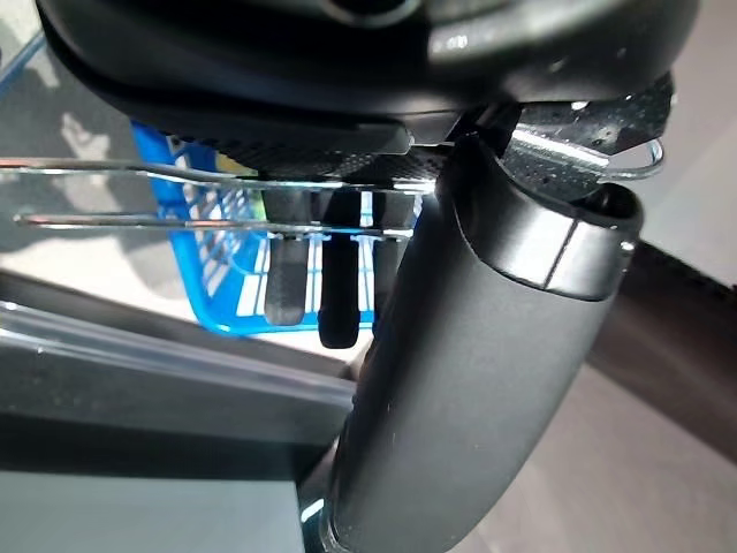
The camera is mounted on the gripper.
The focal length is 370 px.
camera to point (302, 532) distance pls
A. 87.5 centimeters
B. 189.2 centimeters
A. 87.5 centimeters
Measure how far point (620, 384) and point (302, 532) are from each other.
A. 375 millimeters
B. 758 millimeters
B. 758 millimeters
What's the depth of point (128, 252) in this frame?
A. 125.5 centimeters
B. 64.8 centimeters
B. 64.8 centimeters
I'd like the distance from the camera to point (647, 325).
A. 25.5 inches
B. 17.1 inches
A. 25.5 inches
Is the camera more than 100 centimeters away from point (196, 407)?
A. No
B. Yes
A. No
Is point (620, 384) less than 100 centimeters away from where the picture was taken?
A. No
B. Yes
B. Yes
